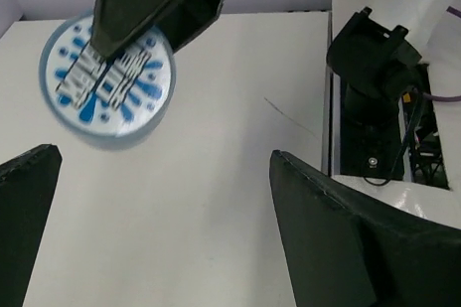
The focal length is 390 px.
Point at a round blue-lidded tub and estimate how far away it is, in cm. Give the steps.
Pixel: (112, 103)
Edges: (40, 69), (170, 96)
Size in pixels = √((170 − 40)² + (96 − 69)²) = 133 px
Physical size ≈ 6.1 cm
Depth = focal length × physical size / size in pixels = 390 × 6.1 / 133 = 17.9 cm
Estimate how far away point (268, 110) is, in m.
0.568
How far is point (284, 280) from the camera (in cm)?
41.2
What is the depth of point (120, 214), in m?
0.510
